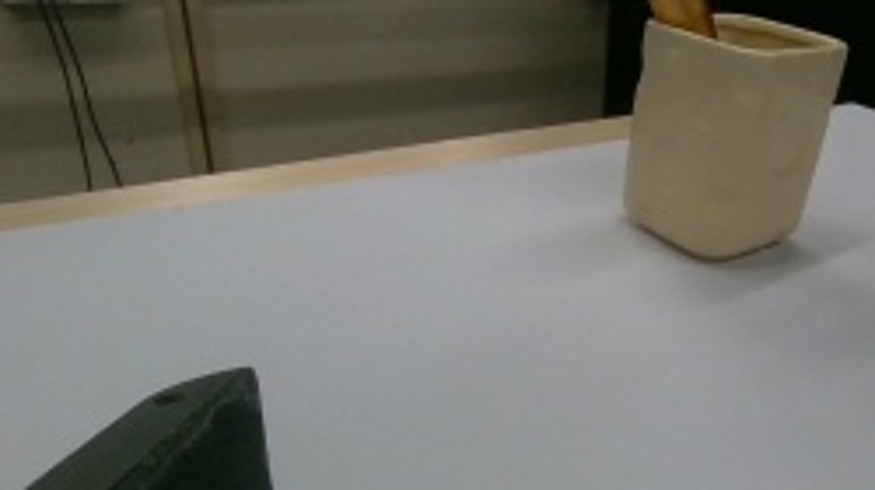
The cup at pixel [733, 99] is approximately 9.6 centimeters in width.
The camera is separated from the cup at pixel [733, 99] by 35.3 centimeters.
